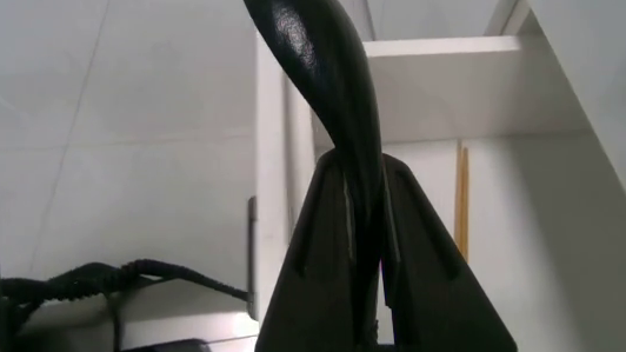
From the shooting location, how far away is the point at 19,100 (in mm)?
1014

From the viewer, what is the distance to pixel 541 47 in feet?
1.025

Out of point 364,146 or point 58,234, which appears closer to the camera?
point 364,146

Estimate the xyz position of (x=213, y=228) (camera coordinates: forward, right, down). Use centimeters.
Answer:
(81.1, -20.5, 10.9)

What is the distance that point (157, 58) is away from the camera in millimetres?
1047

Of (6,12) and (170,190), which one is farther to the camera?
(6,12)

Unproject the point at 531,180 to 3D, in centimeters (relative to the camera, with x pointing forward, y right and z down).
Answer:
(41.0, 24.0, 0.5)

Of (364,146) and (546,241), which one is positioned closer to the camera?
(364,146)

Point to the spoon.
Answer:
[312, 68]

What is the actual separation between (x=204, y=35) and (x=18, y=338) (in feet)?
2.699

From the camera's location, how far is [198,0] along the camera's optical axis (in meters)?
1.144

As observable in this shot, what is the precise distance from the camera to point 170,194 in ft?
2.810

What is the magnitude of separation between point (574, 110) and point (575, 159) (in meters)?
0.069

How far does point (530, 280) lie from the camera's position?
35.8 centimetres

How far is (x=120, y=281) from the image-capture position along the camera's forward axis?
550 mm

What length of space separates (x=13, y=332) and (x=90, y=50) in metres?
0.827

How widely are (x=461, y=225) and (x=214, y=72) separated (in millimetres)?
808

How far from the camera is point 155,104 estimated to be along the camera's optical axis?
97.5 centimetres
